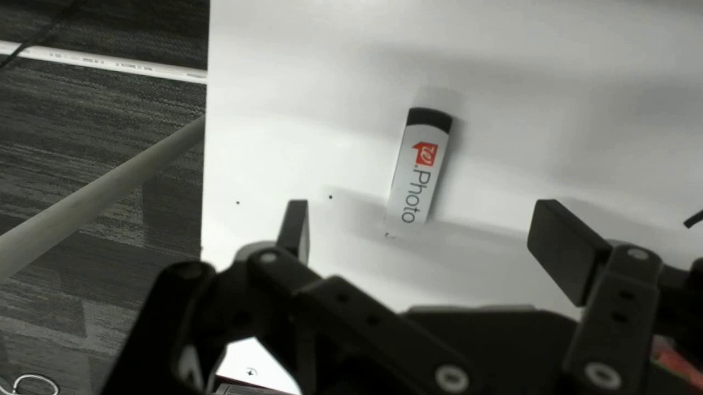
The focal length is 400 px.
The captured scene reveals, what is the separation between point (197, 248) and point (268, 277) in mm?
1445

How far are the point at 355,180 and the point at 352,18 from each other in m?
0.069

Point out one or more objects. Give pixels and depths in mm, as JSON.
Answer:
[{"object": "usb flash drive", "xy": [420, 170], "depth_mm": 178}]

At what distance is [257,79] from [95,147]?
1.395 m

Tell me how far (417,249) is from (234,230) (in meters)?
0.095

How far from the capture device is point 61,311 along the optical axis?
5.517ft

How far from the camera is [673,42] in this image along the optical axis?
0.149 meters

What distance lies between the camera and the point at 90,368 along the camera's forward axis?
5.860ft

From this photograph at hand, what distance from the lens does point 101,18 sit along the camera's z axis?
112.0 centimetres

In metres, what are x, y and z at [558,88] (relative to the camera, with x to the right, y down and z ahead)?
(0.082, -0.045, 0.161)

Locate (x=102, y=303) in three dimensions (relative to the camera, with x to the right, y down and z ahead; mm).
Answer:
(-1011, 417, 1624)

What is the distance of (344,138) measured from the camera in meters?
0.183

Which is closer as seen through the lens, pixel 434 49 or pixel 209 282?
pixel 209 282

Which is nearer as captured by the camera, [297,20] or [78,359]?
[297,20]

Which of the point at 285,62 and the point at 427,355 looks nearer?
the point at 427,355

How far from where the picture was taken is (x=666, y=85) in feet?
0.507

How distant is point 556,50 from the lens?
0.156 metres

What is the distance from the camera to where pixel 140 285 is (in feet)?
5.105
